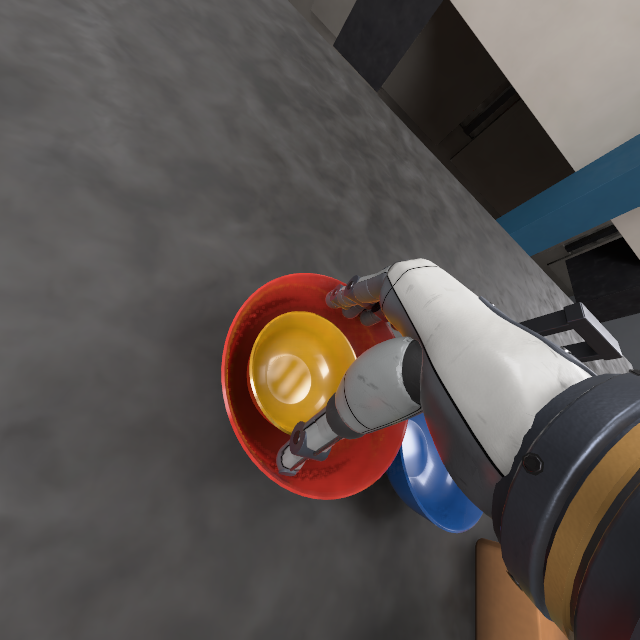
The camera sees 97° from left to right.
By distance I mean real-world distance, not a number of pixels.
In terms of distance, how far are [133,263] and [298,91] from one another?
0.36 meters

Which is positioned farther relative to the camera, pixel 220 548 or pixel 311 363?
pixel 311 363

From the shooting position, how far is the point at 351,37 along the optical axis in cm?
117.0

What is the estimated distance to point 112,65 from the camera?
0.25 meters

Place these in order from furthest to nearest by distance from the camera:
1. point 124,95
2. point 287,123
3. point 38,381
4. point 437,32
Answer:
point 437,32 → point 287,123 → point 124,95 → point 38,381

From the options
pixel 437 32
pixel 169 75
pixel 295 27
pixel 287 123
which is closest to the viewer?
pixel 169 75

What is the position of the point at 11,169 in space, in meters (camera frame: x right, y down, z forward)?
(-0.201, -0.098, 0.184)

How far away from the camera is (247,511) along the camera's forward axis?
19.0cm

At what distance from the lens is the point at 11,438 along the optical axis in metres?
0.14

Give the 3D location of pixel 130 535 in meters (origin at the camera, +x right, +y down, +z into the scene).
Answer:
(-0.105, 0.119, 0.156)

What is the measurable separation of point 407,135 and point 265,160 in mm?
381

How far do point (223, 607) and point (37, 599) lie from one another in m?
0.09

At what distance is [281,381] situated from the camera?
22.0 centimetres

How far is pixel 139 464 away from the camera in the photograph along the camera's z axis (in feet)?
0.55

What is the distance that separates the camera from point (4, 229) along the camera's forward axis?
6.75 inches

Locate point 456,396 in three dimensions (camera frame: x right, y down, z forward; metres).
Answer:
(0.036, 0.020, 0.074)

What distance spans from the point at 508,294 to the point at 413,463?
443mm

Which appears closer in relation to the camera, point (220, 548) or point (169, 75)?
point (220, 548)

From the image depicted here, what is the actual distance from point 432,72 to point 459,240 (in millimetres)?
2662

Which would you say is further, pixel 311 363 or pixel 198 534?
pixel 311 363

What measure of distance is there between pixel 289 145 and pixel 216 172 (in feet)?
0.40

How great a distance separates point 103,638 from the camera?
139mm

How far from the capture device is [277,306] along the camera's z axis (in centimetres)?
22.5
